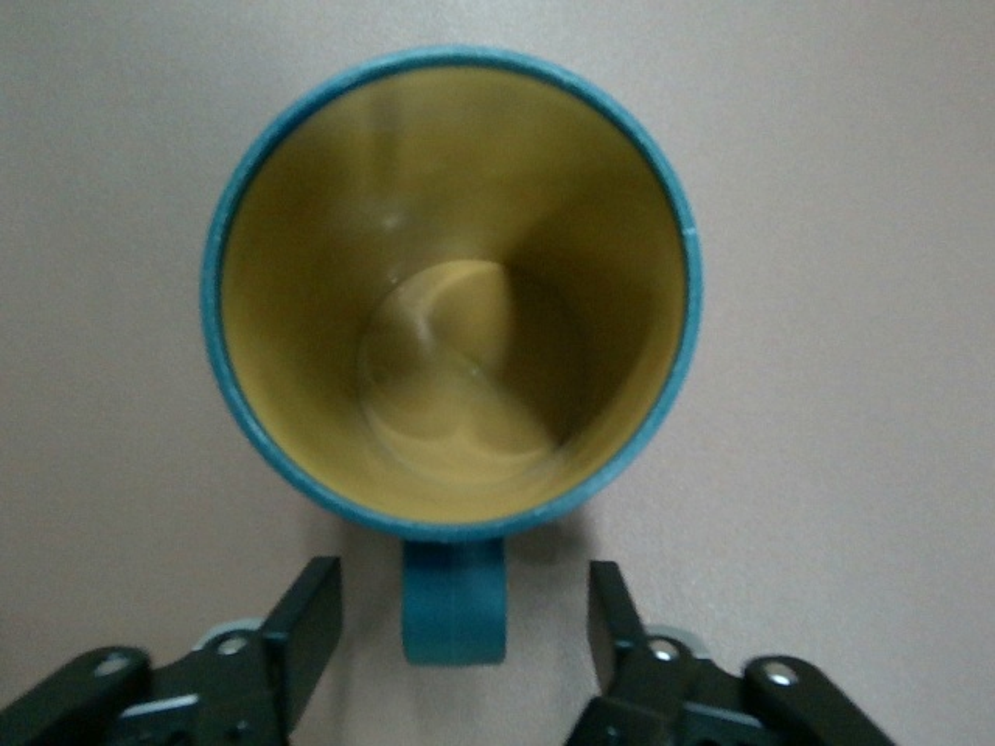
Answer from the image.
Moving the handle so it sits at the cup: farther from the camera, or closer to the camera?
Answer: Farther
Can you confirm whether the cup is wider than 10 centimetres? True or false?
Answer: False
